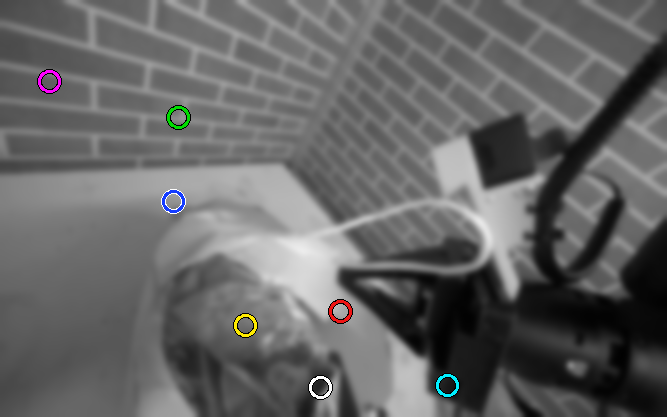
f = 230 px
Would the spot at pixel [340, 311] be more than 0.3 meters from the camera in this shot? nope
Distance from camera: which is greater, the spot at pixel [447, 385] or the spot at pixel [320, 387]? spot at pixel [447, 385]
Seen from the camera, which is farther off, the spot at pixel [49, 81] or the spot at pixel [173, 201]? spot at pixel [173, 201]
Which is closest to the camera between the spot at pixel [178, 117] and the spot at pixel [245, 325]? spot at pixel [245, 325]
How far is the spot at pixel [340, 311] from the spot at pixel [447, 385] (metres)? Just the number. 0.084
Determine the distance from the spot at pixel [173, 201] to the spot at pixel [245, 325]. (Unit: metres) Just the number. 0.414
